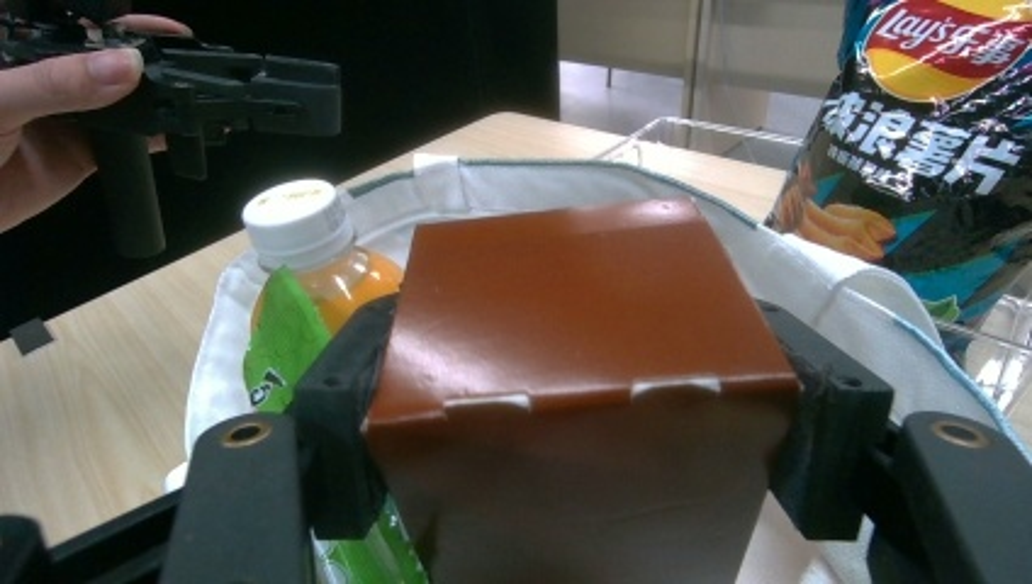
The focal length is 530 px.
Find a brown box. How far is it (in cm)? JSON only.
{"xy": [582, 407], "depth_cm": 6.8}
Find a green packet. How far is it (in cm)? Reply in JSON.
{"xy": [285, 324], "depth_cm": 15.0}
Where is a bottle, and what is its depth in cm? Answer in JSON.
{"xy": [298, 225], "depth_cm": 15.7}
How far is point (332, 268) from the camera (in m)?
0.167
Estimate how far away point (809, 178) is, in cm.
29.0
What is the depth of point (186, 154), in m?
0.253
